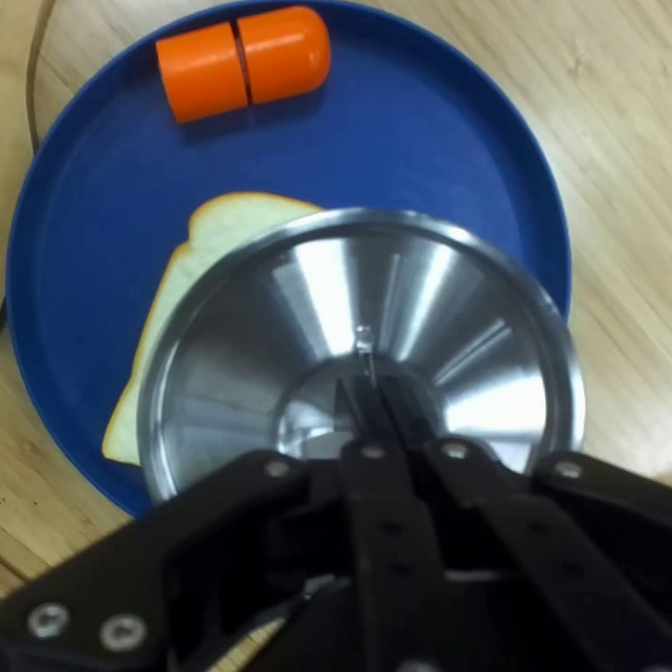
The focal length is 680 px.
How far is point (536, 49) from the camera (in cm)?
30.0
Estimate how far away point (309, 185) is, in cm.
31.1
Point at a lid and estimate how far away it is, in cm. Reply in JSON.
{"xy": [344, 299], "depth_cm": 17.5}
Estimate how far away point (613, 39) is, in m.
0.300
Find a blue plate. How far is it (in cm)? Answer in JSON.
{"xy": [405, 140], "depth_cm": 30.8}
